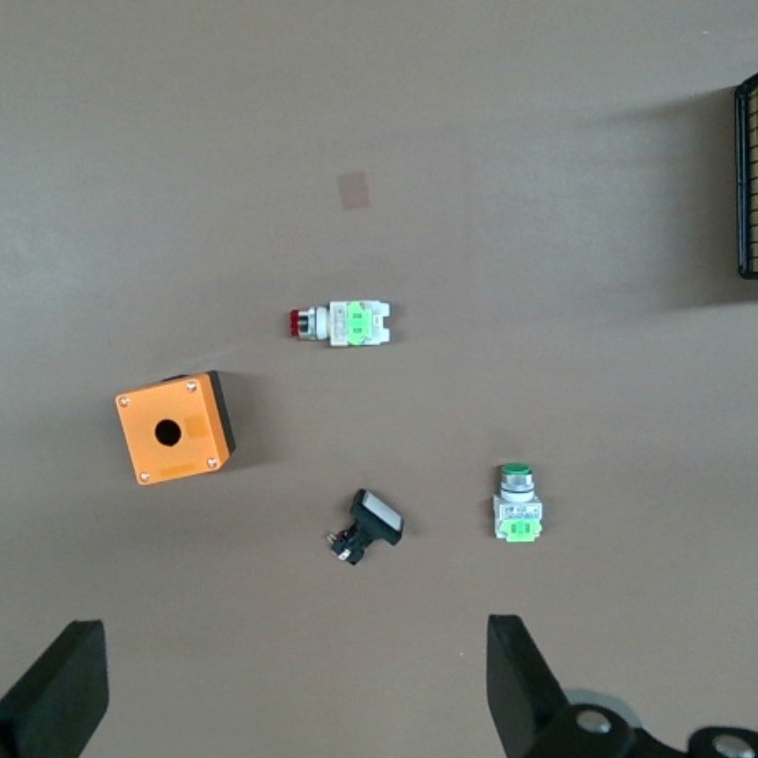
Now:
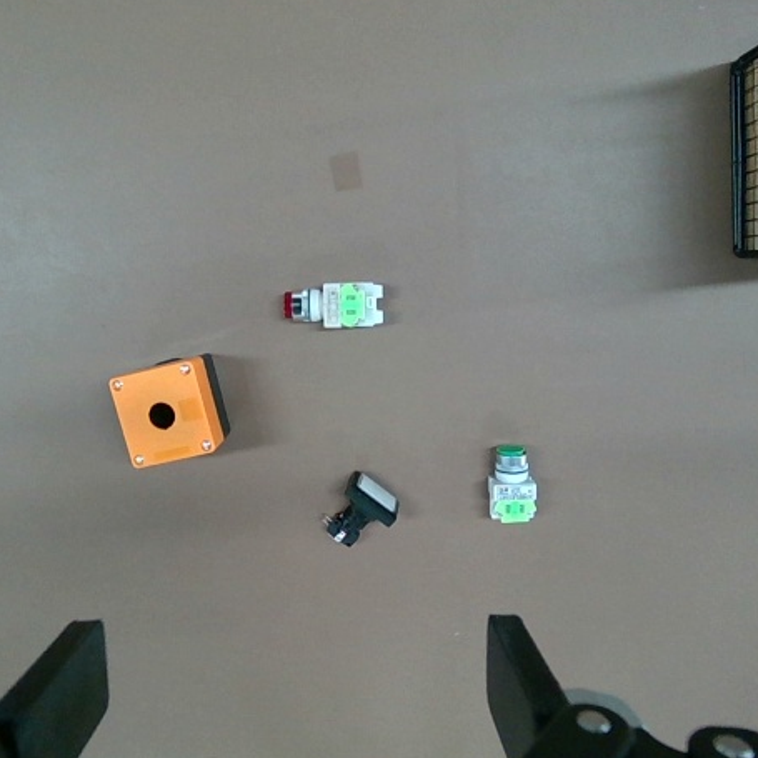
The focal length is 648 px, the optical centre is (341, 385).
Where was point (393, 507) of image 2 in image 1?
[399, 525]
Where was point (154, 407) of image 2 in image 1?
[160, 424]
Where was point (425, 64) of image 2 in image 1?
[433, 85]
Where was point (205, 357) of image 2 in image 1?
[212, 374]
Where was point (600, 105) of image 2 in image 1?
[606, 127]
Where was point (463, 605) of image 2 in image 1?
[468, 625]
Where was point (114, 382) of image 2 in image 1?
[120, 398]
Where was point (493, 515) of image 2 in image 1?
[499, 534]
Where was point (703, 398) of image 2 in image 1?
[709, 419]
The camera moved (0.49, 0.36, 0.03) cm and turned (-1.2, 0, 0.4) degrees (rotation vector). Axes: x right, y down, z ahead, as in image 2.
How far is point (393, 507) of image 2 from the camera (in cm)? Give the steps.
In image 1: (399, 525)
Lens distortion: small
Without the rotation = (399, 525) rotated by (1.2, 0, -0.4) degrees = (400, 510)
Parallax in x = 400 - 393 = 7 px, too small to triangulate
Estimated depth: about 56.6 cm
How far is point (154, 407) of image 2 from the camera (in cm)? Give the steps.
In image 1: (160, 424)
Lens distortion: small
Without the rotation = (160, 424) rotated by (1.2, 0, -0.4) degrees = (160, 412)
Parallax in x = 160 - 154 = 6 px, too small to triangulate
Estimated depth: about 52.0 cm
